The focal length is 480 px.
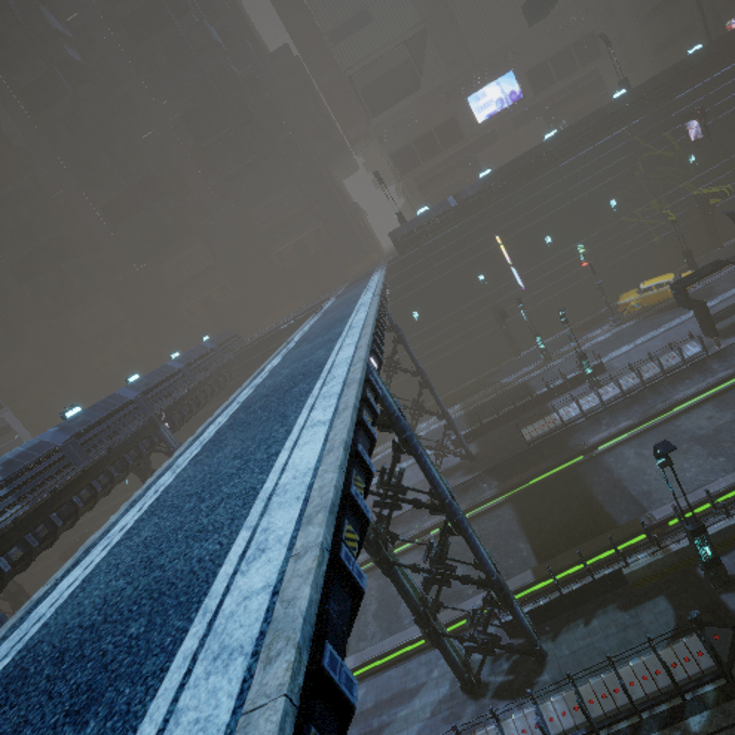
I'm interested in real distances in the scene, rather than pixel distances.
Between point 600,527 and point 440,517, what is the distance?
8.61m

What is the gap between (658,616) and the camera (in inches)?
550

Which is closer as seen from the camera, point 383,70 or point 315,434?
point 315,434

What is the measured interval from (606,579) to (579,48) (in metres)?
51.8

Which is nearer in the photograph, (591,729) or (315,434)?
(315,434)

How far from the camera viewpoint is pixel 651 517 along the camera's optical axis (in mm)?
17735

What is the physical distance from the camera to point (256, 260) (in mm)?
53570

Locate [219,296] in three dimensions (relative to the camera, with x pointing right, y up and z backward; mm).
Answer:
(-16154, 7962, -53981)

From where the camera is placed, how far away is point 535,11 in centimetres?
3599

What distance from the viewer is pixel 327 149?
5297 cm

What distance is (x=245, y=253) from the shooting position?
175ft

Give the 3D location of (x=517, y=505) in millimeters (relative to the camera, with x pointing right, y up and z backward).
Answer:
(7844, -7116, -24112)

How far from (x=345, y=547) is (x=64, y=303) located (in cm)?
5713

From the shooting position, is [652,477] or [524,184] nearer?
[652,477]

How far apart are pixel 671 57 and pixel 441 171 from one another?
2378cm

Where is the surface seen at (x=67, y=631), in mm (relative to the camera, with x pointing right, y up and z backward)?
(-2944, -2615, -5001)

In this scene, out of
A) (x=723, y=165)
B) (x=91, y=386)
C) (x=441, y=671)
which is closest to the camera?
(x=441, y=671)

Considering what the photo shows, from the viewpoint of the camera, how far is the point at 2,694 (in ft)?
14.9

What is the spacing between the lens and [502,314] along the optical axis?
3502cm

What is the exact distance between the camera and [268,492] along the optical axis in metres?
5.38

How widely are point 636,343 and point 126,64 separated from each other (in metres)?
54.1

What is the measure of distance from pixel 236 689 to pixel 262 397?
9.01m

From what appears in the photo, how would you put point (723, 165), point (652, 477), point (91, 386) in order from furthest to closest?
1. point (91, 386)
2. point (723, 165)
3. point (652, 477)
